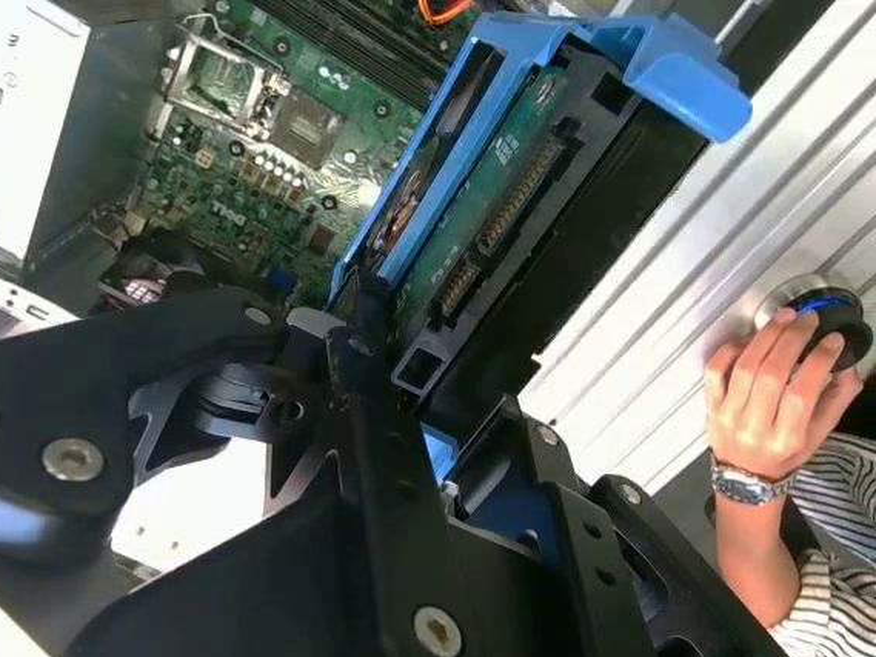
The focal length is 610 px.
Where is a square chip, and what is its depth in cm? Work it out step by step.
Position in the image: (310, 126)
Edges: (278, 112), (332, 145)
Span in the image = sqrt((332 - 278)^2 + (145 - 112)^2) = 63 px
Actual span ≈ 4.2 cm
Distance = focal length * actual span / span in the image = 610 * 4.2 / 63 = 40.7 cm
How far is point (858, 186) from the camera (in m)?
0.435
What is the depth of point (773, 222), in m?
0.452
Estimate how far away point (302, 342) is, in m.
0.121
